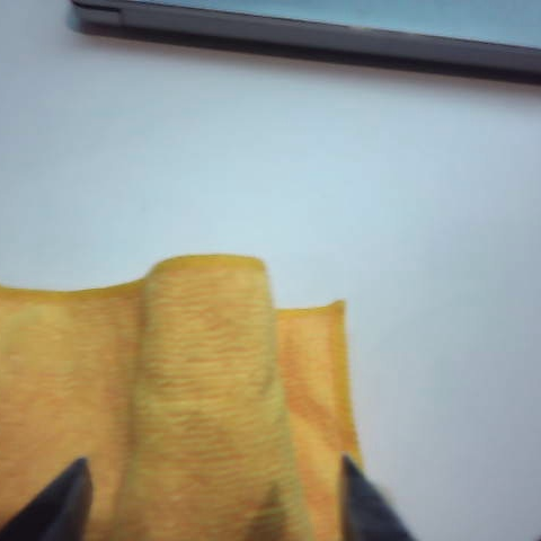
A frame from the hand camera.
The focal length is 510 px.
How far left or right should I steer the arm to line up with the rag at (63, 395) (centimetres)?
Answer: 5.5 cm to the left
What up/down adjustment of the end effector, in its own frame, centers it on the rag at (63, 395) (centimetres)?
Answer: 3.4 cm down
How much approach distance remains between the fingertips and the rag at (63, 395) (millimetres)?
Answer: About 58 mm
